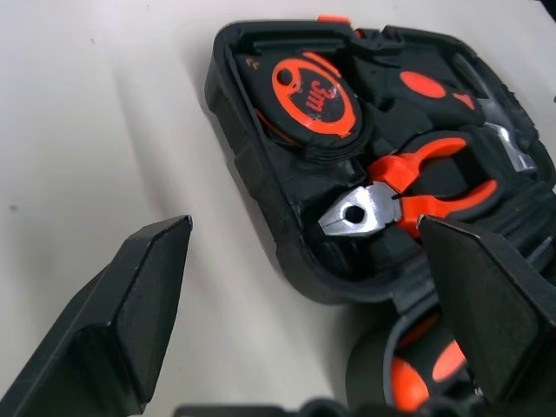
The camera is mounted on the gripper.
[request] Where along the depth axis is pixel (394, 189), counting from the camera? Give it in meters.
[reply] 0.163
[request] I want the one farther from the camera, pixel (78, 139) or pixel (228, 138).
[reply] pixel (228, 138)
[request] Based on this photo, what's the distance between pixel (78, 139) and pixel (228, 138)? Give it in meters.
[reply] 0.060
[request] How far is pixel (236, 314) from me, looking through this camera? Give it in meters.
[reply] 0.131
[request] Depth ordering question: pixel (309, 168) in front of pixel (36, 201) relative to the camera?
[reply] nope
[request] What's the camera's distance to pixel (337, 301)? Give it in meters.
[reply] 0.134
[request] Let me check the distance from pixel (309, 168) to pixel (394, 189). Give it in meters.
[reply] 0.045
